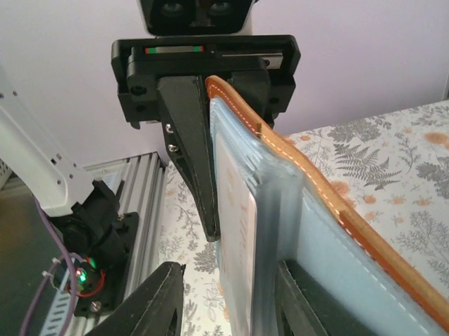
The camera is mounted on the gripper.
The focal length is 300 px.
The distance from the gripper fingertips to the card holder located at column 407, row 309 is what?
2.0 inches.
